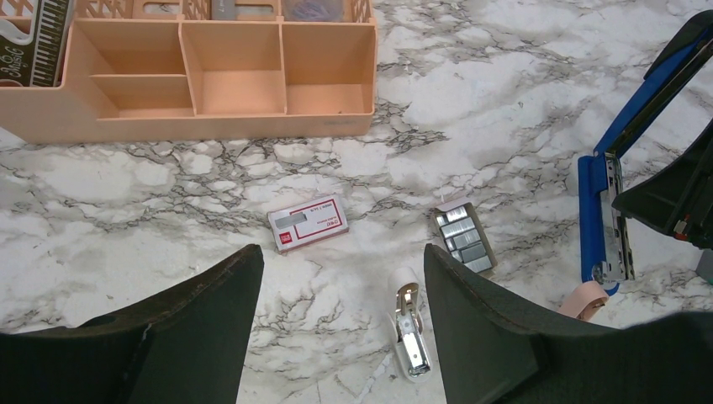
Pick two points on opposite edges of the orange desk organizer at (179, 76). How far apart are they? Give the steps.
Physical size: about 24.8 cm
Opposite edges: (63, 71), (375, 64)
Size in the image = sqrt((375 - 63)^2 + (71 - 64)^2) = 312 px
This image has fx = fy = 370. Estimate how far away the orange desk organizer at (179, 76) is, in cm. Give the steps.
Distance = focal length * physical size / size in the image = 370 * 24.8 / 312 = 29.4 cm
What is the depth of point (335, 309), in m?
0.331
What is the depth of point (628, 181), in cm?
40.9
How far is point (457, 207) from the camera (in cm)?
36.2
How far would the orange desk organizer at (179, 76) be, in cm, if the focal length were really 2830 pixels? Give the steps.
Distance = focal length * physical size / size in the image = 2830 * 24.8 / 312 = 224.9 cm
